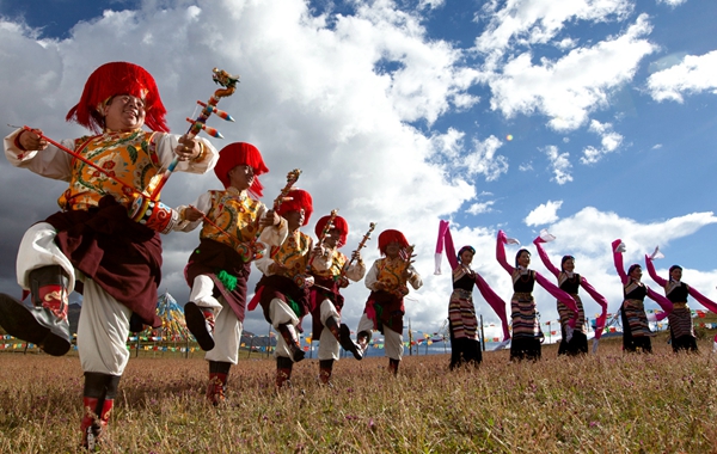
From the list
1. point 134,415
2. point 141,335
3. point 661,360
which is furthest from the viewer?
point 141,335

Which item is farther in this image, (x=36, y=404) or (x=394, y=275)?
(x=394, y=275)

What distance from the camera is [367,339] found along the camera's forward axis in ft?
21.3

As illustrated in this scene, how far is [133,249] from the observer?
3002mm

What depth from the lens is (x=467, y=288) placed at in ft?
22.9

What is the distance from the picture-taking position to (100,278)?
2.77 metres

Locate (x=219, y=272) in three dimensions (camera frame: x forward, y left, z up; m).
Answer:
(4.14, 1.19, -0.39)

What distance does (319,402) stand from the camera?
364 centimetres

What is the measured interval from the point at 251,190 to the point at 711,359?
4.77 metres

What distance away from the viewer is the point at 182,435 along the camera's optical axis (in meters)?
2.92

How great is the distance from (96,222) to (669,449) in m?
3.01

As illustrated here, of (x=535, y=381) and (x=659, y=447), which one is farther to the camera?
(x=535, y=381)

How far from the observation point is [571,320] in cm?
880

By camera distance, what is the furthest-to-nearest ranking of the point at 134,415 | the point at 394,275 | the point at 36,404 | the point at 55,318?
1. the point at 394,275
2. the point at 36,404
3. the point at 134,415
4. the point at 55,318

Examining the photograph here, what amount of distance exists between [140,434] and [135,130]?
1.88 m

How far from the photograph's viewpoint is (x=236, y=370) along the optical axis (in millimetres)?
9703

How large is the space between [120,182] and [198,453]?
1.60 meters

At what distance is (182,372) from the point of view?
8438 millimetres

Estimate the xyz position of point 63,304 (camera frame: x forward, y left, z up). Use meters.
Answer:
(2.53, 1.54, -0.40)

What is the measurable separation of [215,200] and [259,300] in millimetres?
1543

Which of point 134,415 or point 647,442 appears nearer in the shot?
point 647,442

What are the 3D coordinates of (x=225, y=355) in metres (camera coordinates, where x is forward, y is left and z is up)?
(4.20, 1.16, -1.11)

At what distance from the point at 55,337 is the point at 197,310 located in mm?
1177
